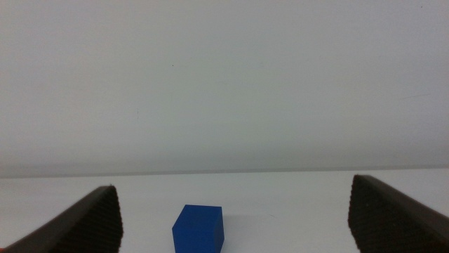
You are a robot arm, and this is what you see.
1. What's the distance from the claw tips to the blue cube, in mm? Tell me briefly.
Measured at the fingertips, my distance to the blue cube is 273 mm.
